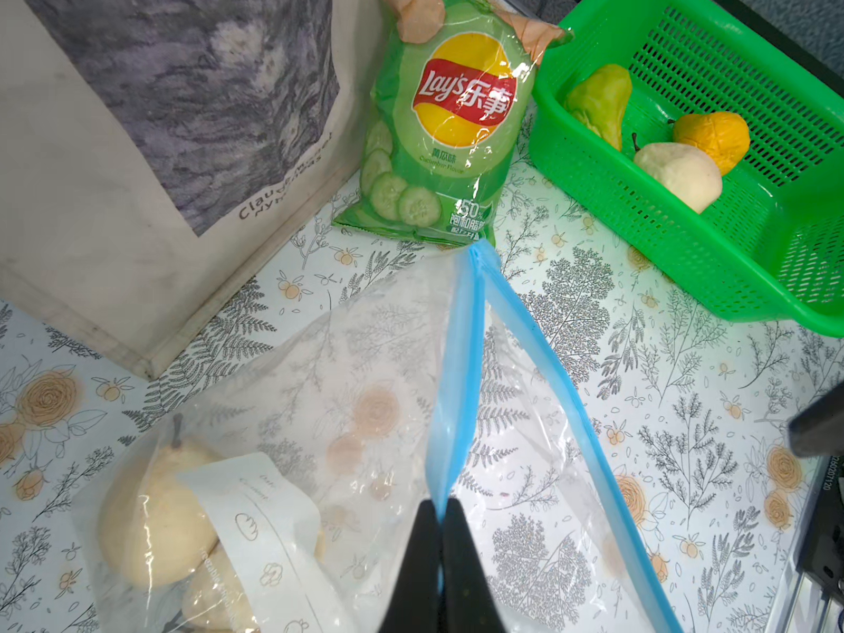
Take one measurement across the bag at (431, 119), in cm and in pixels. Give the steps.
Real span ≈ 12.4 cm
Endpoints: (373, 100), (514, 147)
Span in pixels = √((514 - 373)² + (147 - 100)²) = 149 px
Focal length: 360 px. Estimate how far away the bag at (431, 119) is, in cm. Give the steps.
Depth = focal length · real span / span in pixels = 360 · 12.4 / 149 = 30.0 cm
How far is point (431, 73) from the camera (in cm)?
27.8
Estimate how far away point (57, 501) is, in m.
0.258
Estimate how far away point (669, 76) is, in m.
0.442
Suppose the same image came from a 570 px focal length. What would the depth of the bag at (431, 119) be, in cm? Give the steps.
Depth = focal length · real span / span in pixels = 570 · 12.4 / 149 = 47.4 cm
